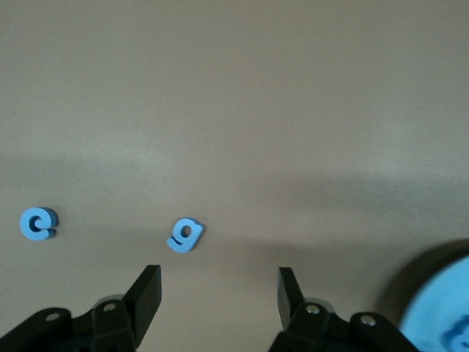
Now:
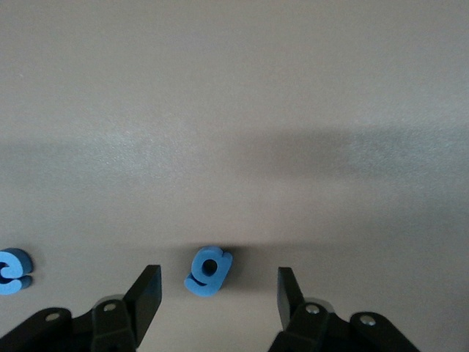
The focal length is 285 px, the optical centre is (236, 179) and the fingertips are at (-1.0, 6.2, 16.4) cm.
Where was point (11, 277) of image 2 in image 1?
[41, 227]
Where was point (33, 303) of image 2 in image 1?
[54, 250]
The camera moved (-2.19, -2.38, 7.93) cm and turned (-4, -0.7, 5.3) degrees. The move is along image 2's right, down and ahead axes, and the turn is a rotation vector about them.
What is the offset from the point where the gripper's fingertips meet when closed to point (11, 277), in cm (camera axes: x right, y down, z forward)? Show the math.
Match in image 1: (41, 227)
Lens distortion: small
With the camera's turn undone = (41, 227) rotated by (4, 0.7, -5.3) degrees = (52, 224)
Parallax in y = 224 - 277 = -53 px
Pixels from centre = 224 - 179 = 45 px
Depth = (focal length × move down - pixels from centre × move ahead) / parallax = (285 × (-2.38) - 45 × 7.93) / (-53) = (-678.3 - 356.85) / (-53) = -1035.15 / (-53) = 19.5 cm
Right of the camera ≈ -15.6 cm
Down from the camera ≈ 6.8 cm
Offset = (right, down, depth) - fingertips = (-15.6, 6.8, 19.5) - (-1.0, 6.2, 16.4) = (-14.6, 0.6, 3.1) cm
Is that point where the fingertips would close? no
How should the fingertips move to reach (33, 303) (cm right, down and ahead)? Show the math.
Match in image 1: (54, 250)
Lens distortion: small
With the camera's turn undone = (54, 250) rotated by (4, 0.7, -5.3) degrees = (68, 245)
Parallax in y = 245 - 303 = -58 px
Pixels from centre = 245 - 179 = 66 px
Depth = (focal length × move down - pixels from centre × move ahead) / parallax = (285 × (-2.38) - 66 × 7.93) / (-58) = (-678.3 - 523.38) / (-58) = -1201.68 / (-58) = 20.7 cm
Right of the camera ≈ -15.0 cm
Down from the camera ≈ 9.2 cm
Offset = (right, down, depth) - fingertips = (-15.0, 9.2, 20.7) - (-1.0, 6.2, 16.4) = (-14.0, 3.0, 4.3) cm
Is that point where the fingertips would close? no
